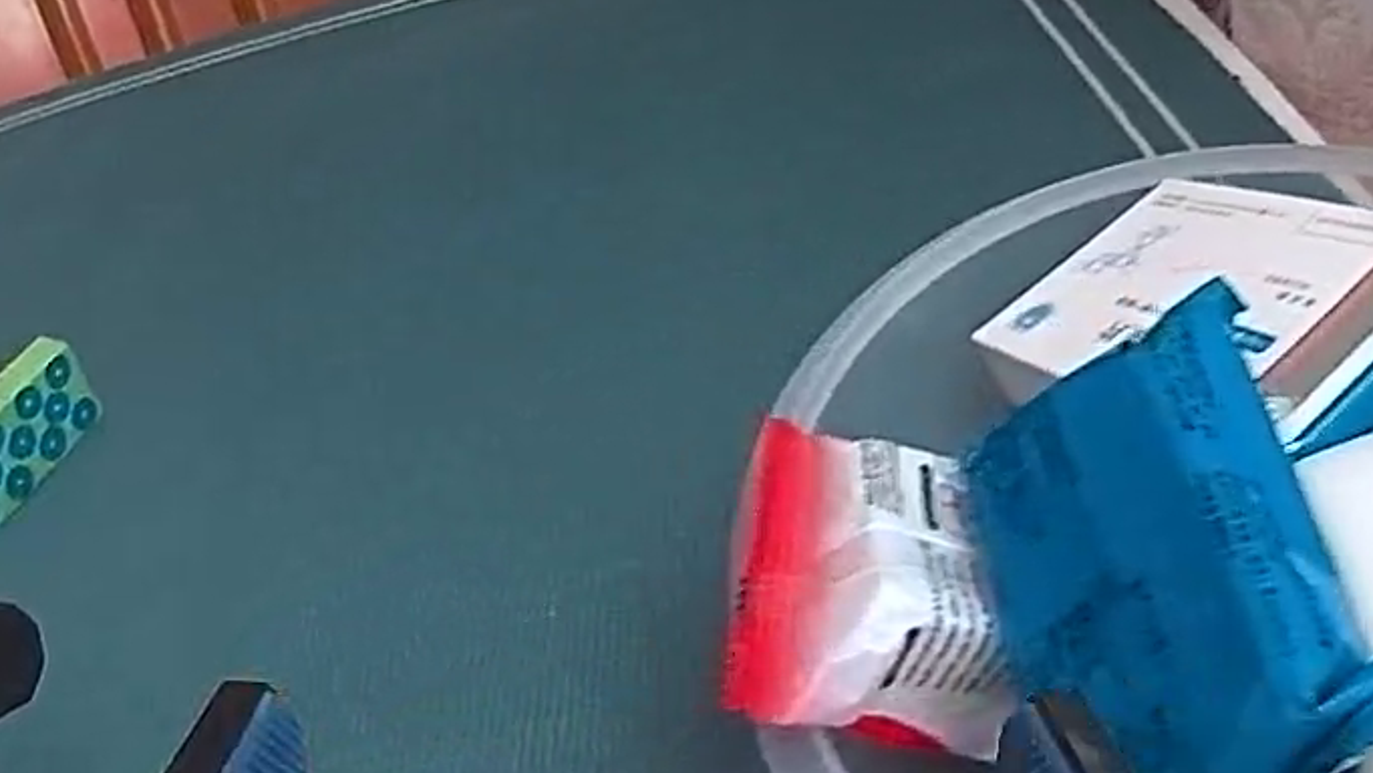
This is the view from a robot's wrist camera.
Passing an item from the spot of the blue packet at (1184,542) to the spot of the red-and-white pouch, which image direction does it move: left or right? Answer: left
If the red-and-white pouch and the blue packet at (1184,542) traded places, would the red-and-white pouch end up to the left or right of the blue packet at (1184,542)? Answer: right
